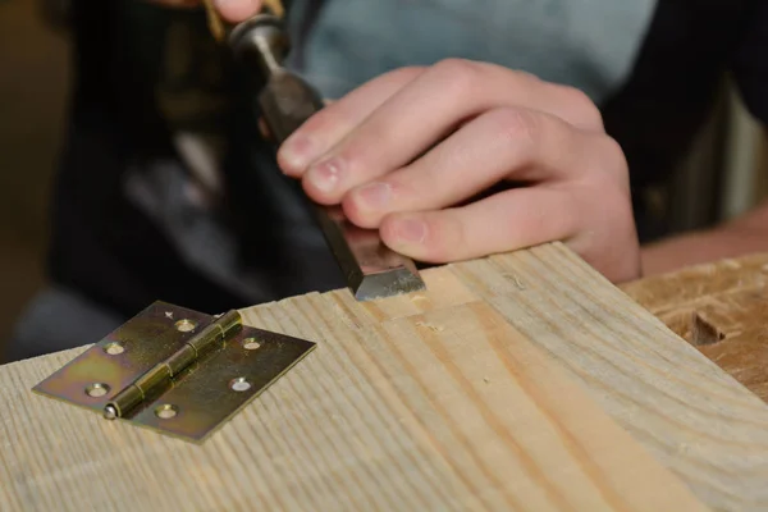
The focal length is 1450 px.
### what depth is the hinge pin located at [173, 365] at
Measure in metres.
0.399

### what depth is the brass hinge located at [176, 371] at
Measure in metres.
0.400

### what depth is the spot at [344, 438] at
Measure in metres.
0.374

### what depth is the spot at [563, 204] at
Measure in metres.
0.480

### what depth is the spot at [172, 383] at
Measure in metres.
0.398

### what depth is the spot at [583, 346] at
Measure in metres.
0.402

